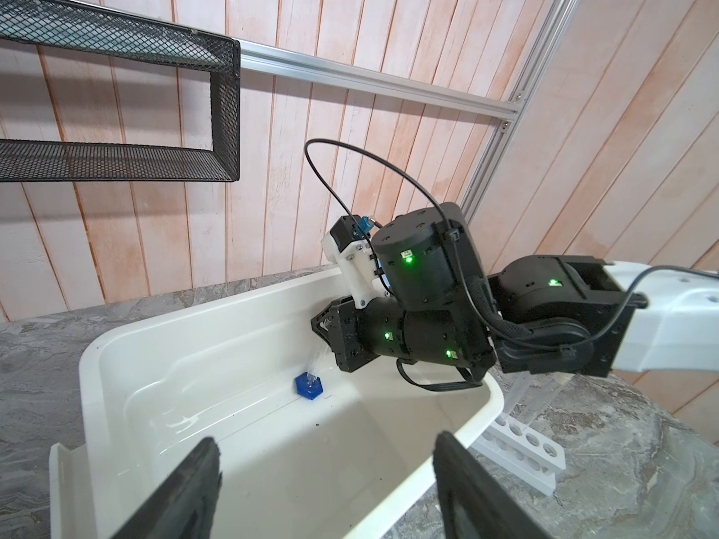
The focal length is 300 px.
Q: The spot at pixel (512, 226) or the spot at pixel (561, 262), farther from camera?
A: the spot at pixel (512, 226)
